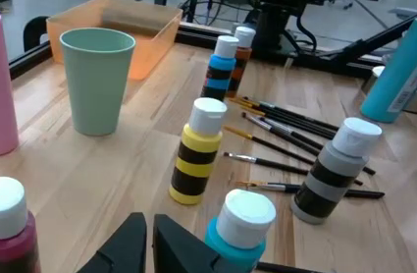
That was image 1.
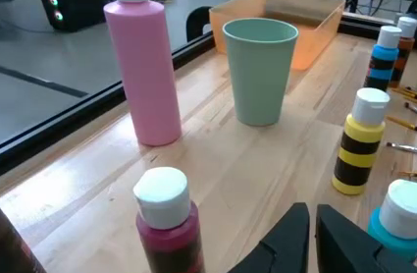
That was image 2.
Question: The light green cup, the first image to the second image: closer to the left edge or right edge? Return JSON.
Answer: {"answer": "right edge"}

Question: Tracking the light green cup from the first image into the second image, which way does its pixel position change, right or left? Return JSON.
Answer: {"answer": "right"}

